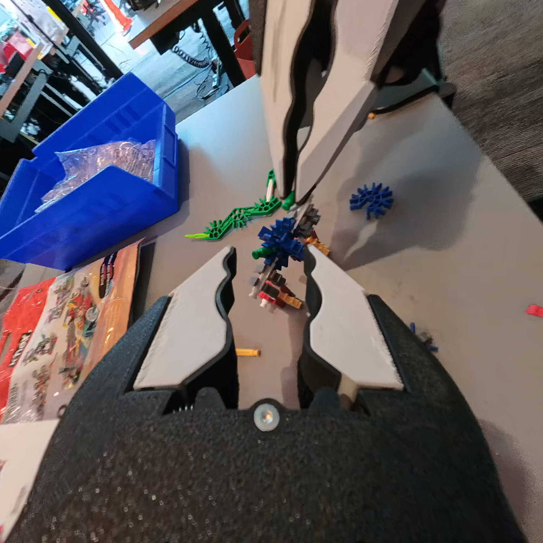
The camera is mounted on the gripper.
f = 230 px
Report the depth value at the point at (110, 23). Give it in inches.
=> Somewhere near 149.9 in.
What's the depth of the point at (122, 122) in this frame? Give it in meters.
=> About 0.389 m from the camera.
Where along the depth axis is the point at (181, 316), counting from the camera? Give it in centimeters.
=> The depth is 8.3 cm.
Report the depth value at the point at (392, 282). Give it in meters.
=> Around 0.188 m.
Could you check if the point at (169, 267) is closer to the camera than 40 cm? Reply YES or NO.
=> YES
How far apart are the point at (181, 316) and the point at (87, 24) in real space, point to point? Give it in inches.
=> Somewhere around 158.6 in.
